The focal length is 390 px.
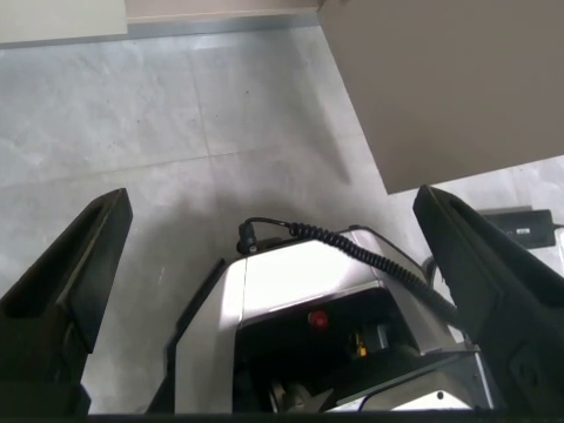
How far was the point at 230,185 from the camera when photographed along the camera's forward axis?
80.7 cm

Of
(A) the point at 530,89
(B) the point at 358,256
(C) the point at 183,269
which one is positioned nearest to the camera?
(A) the point at 530,89

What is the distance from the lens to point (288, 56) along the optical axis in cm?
86.3

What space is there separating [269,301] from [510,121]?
40.6cm

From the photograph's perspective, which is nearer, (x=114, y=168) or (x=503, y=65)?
(x=503, y=65)

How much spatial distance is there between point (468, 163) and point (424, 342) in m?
0.298

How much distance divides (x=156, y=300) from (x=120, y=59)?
1.612 feet

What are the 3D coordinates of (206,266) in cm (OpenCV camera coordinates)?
(-15.8, 11.3, 77.7)

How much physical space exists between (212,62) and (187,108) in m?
0.116

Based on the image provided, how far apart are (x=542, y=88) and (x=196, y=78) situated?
0.594 metres

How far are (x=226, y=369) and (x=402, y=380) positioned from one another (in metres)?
0.243

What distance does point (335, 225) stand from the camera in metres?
0.884

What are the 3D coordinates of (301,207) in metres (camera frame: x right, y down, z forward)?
(0.040, -0.009, 0.859)

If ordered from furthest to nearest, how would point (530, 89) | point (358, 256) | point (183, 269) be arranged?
1. point (183, 269)
2. point (358, 256)
3. point (530, 89)

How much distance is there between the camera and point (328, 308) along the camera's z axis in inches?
23.58

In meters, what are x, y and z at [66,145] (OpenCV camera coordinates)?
(-0.415, -0.128, 0.699)

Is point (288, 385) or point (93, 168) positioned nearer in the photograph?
point (288, 385)

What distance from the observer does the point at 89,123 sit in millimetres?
716

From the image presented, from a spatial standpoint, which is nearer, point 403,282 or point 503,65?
point 503,65

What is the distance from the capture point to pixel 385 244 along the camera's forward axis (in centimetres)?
64.6

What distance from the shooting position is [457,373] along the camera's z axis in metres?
0.435

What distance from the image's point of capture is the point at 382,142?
2.493 feet

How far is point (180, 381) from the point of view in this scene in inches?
20.51
